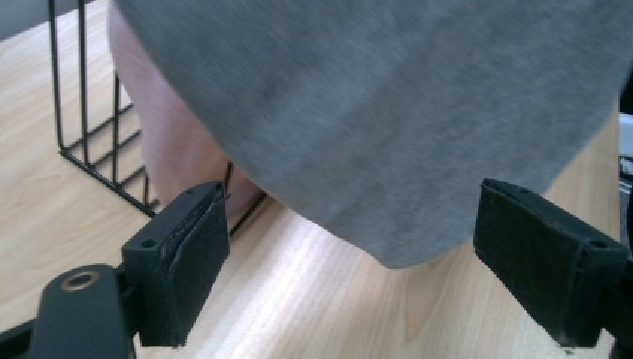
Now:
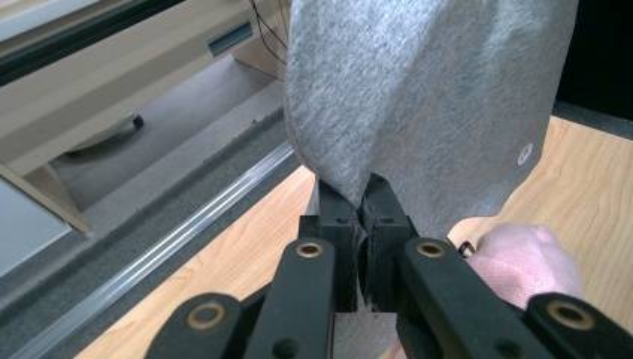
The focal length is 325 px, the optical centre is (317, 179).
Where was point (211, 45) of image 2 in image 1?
out of view
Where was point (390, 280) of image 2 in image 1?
on the gripper
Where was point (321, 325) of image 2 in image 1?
on the gripper
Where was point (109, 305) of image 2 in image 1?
out of view
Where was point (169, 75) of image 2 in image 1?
out of view
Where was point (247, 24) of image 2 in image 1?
out of view
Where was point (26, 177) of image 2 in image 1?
out of view
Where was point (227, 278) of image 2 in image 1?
out of view
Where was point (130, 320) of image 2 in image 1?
out of view
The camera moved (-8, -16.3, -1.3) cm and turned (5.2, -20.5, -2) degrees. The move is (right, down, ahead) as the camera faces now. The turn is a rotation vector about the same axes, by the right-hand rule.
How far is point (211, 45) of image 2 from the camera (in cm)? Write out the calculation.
Match in image 1: out of view, so can't triangulate
Depth ≈ 127.2 cm
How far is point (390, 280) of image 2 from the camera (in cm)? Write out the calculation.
Match in image 1: it moves with the camera, so can't triangulate
Depth ≈ 8.1 cm
